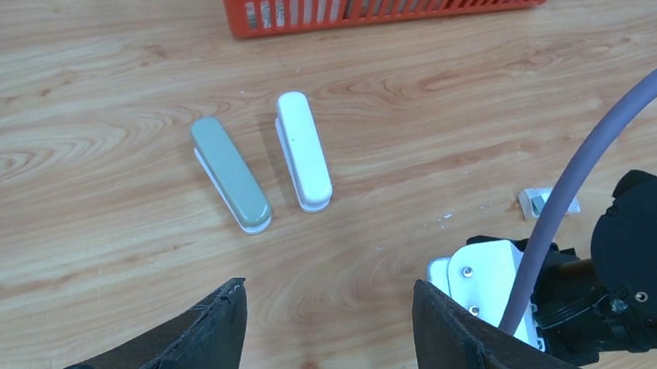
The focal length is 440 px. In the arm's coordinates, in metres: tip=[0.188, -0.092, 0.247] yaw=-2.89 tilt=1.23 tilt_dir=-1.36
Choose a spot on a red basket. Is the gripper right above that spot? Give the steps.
Red basket: pixel (266, 10)
Where the gripper would land: (299, 347)
Offset right in the picture ≈ -0.044 m
Offset up in the picture ≈ 0.314 m
Picture right, in the arm's axes = (cos(yaw), sin(yaw)) = (cos(-2.89), sin(-2.89)) = (-0.969, -0.249)
Picture up, in the arm's axes = (-sin(yaw), cos(yaw)) = (0.249, -0.969)
Move = offset right × picture right + offset up × picture up = -0.044 × (-0.969, -0.249) + 0.314 × (0.249, -0.969) = (0.121, -0.293) m
Target = tip + move = (0.188, -0.092) + (0.121, -0.293) = (0.309, -0.385) m
Distance to move = √(0.121² + (-0.293)²) = 0.317 m
Lined up (within 0.02 m)? 0.317 ≥ 0.02, so no
